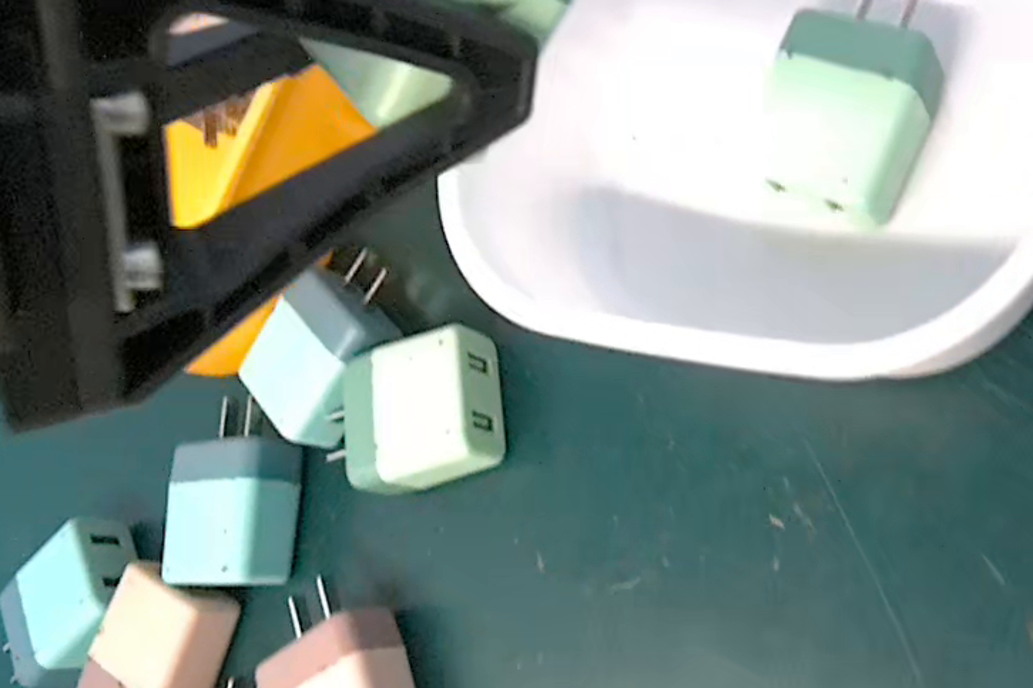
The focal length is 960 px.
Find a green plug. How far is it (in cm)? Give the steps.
Position in the image: (858, 73)
Opposite edges: (770, 74), (930, 122)
Apparent size = √((930 - 770)² + (122 - 74)²) = 167 px
Real size ≈ 4.4 cm
Depth = focal length · real size / apparent size = 960 · 4.4 / 167 = 25.3 cm
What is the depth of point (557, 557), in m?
0.29
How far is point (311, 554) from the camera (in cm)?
33.7
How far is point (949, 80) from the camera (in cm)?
27.0
